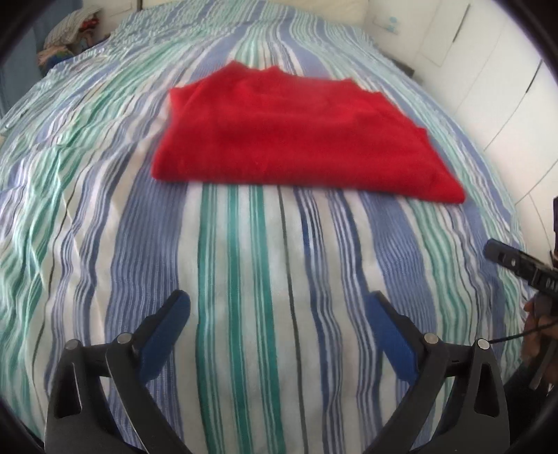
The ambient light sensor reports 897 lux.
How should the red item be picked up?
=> It should be pinched gently at an edge and lifted slowly so that it does not snag or bunch up.
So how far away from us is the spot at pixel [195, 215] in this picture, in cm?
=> 14.9cm
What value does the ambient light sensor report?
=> 897 lux
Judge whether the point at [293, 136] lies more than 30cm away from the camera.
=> no
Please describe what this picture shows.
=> A piece of red fabric lies on a wrinkled, striped cloth surface, with black gripper fingers visible at the bottom of the view.
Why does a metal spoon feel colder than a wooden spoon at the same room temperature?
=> Metal conducts heat away from the skin more quickly than wood does.
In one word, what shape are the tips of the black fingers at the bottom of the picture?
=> Rounded
